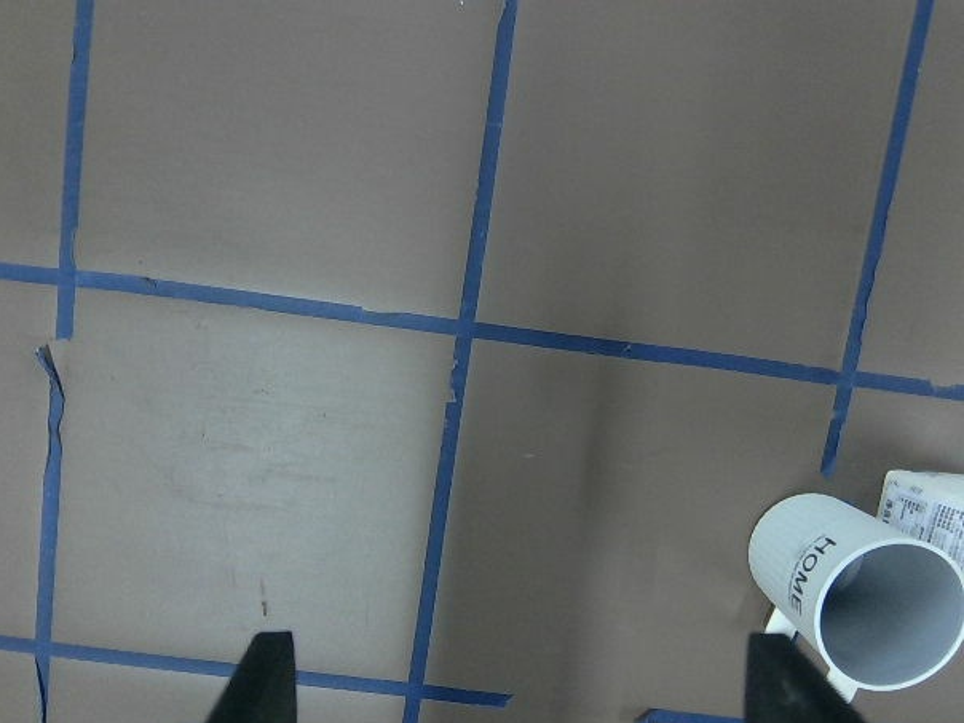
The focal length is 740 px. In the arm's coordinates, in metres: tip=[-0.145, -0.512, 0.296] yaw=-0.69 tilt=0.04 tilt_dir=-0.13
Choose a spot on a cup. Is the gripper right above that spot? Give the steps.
Cup: pixel (873, 594)
Going straight down, the gripper lands at: (465, 433)
Gap right in the picture ~ 0.247 m
Gap up in the picture ~ -0.102 m
Picture right, in the arm's axes = (cos(yaw), sin(yaw)) = (cos(-0.69), sin(-0.69)) = (0.771, -0.637)
Picture up, in the arm's axes = (-sin(yaw), cos(yaw)) = (0.637, 0.771)
Move = gap right * picture right + gap up * picture up = 0.247 * (0.771, -0.637) + (-0.102) * (0.637, 0.771) = (0.125, -0.236) m
New position = tip + move = (-0.145, -0.512) + (0.125, -0.236) = (-0.020, -0.748) m
Length of the move = sqrt(0.125**2 + (-0.236)**2) = 0.267 m
Lined up (within 0.02 m)? 0.267 >= 0.02, so no
